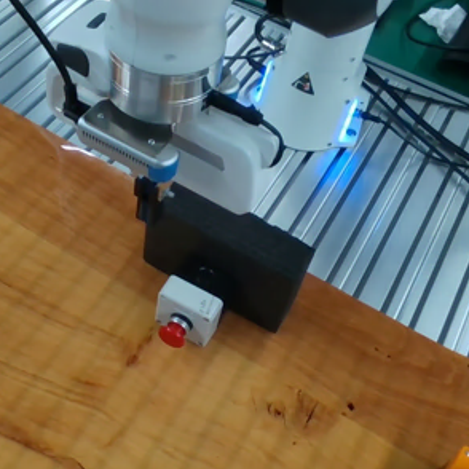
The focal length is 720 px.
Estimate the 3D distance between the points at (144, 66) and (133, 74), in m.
0.013
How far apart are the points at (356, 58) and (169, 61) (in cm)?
60.2
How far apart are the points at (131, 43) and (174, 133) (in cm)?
9.2
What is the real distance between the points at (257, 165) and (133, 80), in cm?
11.4
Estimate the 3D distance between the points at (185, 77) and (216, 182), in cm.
10.1
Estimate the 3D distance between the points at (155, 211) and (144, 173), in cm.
4.2
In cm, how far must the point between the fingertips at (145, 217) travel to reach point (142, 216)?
1.5
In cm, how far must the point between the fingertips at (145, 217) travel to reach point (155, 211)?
2.2
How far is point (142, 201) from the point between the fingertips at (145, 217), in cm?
3.3
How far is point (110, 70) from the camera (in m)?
0.512
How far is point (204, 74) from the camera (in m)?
0.502
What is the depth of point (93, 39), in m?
0.520
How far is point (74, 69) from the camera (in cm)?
54.3
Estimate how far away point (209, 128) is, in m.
0.539
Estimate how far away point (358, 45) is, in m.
0.992
